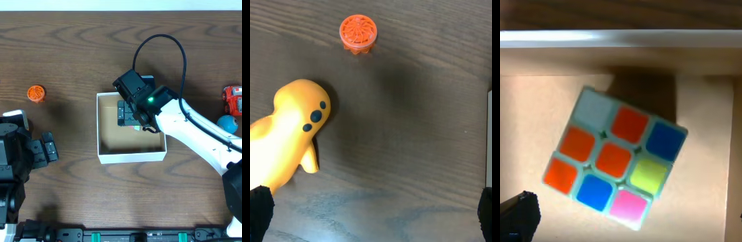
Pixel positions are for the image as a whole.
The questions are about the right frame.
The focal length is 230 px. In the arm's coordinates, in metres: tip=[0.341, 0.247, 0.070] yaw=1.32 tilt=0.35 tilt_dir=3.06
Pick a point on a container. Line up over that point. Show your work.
Container: pixel (625, 37)
Going straight down, the gripper lands at: (641, 194)
Offset right in the image: about -0.003 m
Offset up in the image: about 0.064 m
Image right, in the arm's axes = (cos(yaw), sin(yaw)) = (cos(1.32), sin(1.32)) = (0.248, 0.969)
Image up, in the arm's axes = (-sin(yaw), cos(yaw)) = (-0.969, 0.248)
Move = offset right * image right + offset up * image up = -0.003 * (0.248, 0.969) + 0.064 * (-0.969, 0.248) = (-0.063, 0.013) m
Goal = tip + move = (0.341, 0.247) + (-0.063, 0.013) = (0.278, 0.260) m
Length of the move = sqrt((-0.063)^2 + 0.013^2) = 0.064 m
Lined up already (within 0.02 m)? 0.064 >= 0.02, so no
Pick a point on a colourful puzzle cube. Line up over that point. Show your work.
Colourful puzzle cube: pixel (614, 158)
Going straight down, the gripper lands at: (641, 194)
Offset right in the image: about -0.013 m
Offset up in the image: about 0.018 m
Image right, in the arm's axes = (cos(yaw), sin(yaw)) = (cos(1.32), sin(1.32)) = (0.248, 0.969)
Image up, in the arm's axes = (-sin(yaw), cos(yaw)) = (-0.969, 0.248)
Move = offset right * image right + offset up * image up = -0.013 * (0.248, 0.969) + 0.018 * (-0.969, 0.248) = (-0.021, -0.008) m
Goal = tip + move = (0.341, 0.247) + (-0.021, -0.008) = (0.320, 0.239) m
Length of the move = sqrt((-0.021)^2 + (-0.008)^2) = 0.022 m
Lined up already (within 0.02 m)? 0.022 >= 0.02, so no
